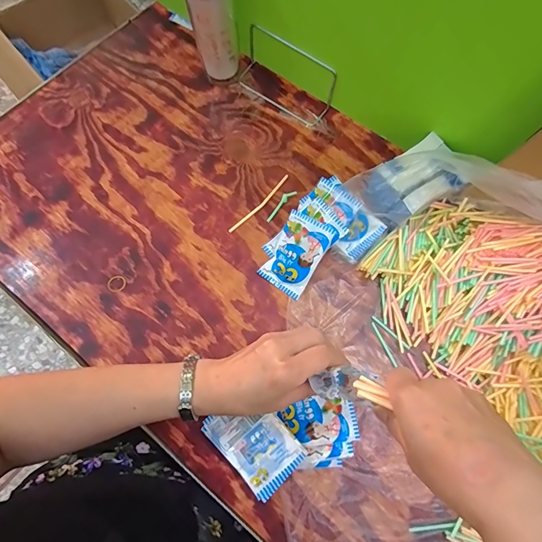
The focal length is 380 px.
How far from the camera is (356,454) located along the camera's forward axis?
0.451m

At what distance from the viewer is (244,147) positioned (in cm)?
57.0

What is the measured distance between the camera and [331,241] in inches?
19.16

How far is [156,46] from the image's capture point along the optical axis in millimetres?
613

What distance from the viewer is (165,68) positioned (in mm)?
607

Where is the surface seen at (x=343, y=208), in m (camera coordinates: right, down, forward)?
(0.095, -0.082, 0.496)

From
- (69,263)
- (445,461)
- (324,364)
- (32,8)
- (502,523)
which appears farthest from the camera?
(32,8)

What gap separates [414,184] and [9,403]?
1.598ft

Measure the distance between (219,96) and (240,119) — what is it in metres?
0.053

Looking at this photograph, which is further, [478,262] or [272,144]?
[272,144]

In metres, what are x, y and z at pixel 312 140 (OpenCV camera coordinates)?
(0.064, -0.202, 0.584)

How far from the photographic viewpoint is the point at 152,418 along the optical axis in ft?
1.104

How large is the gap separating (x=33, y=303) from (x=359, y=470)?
462 millimetres

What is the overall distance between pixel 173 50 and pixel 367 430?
63.7cm

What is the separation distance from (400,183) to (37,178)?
504mm

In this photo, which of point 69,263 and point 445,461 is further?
point 69,263

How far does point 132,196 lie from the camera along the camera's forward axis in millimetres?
544

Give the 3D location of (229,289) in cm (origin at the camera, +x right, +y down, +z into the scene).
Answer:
(-5.6, 2.5, 50.8)

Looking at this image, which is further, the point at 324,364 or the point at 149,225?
the point at 149,225

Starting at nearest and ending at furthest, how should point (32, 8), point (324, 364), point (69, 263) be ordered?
point (324, 364), point (69, 263), point (32, 8)

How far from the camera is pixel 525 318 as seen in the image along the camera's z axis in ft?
1.494

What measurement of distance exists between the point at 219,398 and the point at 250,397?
0.029 m

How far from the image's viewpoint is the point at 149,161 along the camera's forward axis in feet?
1.833
